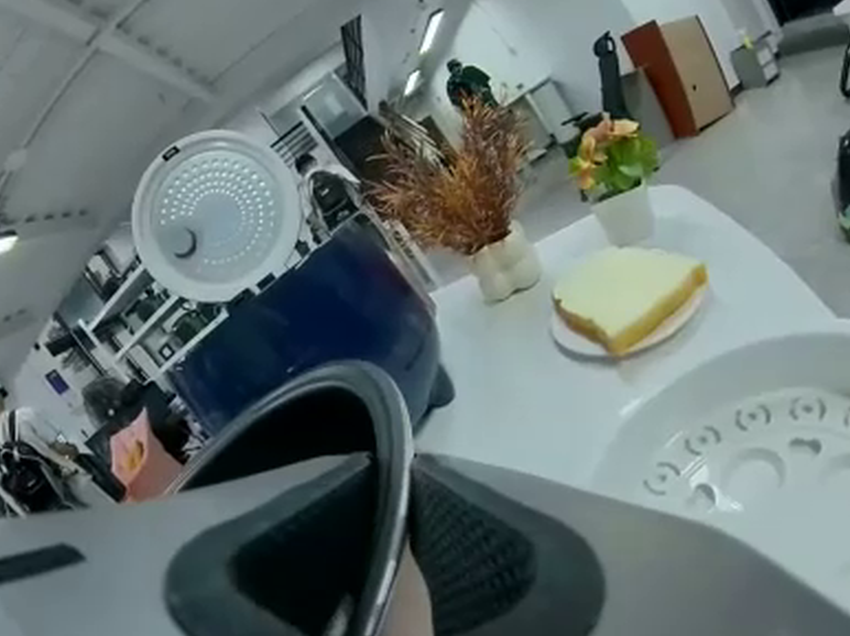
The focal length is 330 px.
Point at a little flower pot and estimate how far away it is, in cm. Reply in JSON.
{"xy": [507, 267], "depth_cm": 42.8}
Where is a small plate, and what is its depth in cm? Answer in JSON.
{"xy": [564, 337], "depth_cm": 29.2}
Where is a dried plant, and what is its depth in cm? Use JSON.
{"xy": [456, 203], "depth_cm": 39.5}
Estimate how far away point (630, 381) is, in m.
0.218
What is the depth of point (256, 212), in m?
0.485
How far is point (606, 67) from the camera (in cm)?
194.6
